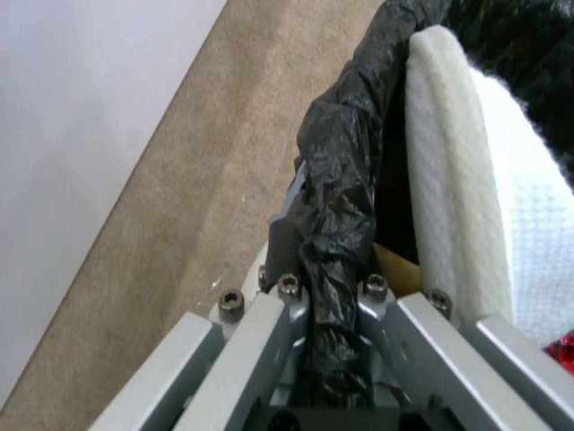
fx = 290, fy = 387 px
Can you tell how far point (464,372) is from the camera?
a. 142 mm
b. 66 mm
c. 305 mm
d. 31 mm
b

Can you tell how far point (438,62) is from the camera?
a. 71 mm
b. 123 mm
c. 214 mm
b

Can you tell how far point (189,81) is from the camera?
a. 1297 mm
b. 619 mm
b

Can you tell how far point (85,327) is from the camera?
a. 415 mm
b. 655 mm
a

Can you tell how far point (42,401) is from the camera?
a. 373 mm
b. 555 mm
a

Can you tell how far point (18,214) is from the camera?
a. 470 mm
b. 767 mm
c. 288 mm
c

